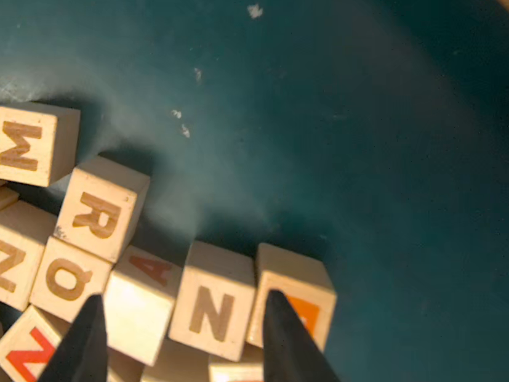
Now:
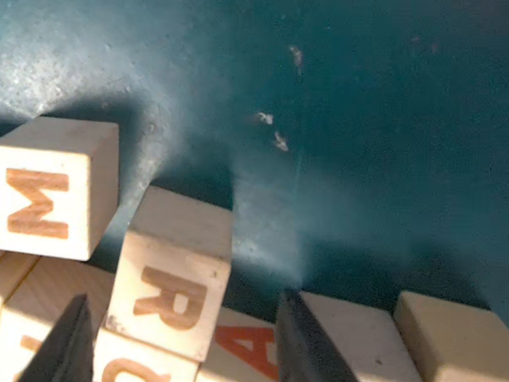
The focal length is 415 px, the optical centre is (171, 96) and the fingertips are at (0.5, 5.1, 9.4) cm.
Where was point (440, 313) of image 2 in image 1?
[278, 252]
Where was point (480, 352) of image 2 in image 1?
[293, 269]
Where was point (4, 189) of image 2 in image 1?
[0, 135]
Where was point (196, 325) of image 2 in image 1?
[112, 235]
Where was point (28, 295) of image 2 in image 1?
[4, 217]
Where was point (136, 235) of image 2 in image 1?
[80, 170]
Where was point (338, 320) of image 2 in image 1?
[213, 254]
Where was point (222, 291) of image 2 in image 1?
[130, 211]
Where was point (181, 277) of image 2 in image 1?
[105, 200]
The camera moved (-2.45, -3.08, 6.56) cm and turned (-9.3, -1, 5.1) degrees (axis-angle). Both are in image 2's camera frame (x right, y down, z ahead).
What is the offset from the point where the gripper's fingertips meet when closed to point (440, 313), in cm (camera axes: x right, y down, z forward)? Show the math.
In image 1: (278, 252)
Lens distortion: small
Corrected for the turn = (278, 252) rotated by (9.3, 1, -5.1) degrees = (291, 170)
Shift in x = 291 - 440 = -149 px
Pixels from centre = 291 - 171 = 120 px
Depth = (focal length × move right - pixels from centre × move ahead) / shift = (415 × (-2.45) - 120 × 6.56) / (-149) = (-1016.75 - 787.2) / (-149) = -1803.95 / (-149) = 12.1 cm
Right of the camera ≈ 7.9 cm
Down from the camera ≈ 5.9 cm
From the fingertips = (right, down, depth) - fingertips = (7.9, 5.9, 12.1) - (0.5, 5.1, 9.4) = (7.4, 0.8, 2.7) cm
Would closing now pinch that exact spot? no
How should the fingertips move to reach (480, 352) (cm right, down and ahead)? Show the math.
In image 1: (293, 269)
Lens distortion: small
Corrected for the turn = (293, 269) rotated by (9.3, 1, -5.1) degrees = (306, 184)
Shift in x = 306 - 480 = -174 px
Pixels from centre = 306 - 171 = 135 px
Depth = (focal length × move right - pixels from centre × move ahead) / shift = (415 × (-2.45) - 135 × 6.56) / (-174) = (-1016.75 - 885.6) / (-174) = -1902.35 / (-174) = 10.9 cm
Right of the camera ≈ 8.1 cm
Down from the camera ≈ 6.3 cm
From the fingertips = (right, down, depth) - fingertips = (8.1, 6.3, 10.9) - (0.5, 5.1, 9.4) = (7.6, 1.2, 1.5) cm
Would closing now pinch that exact spot? no
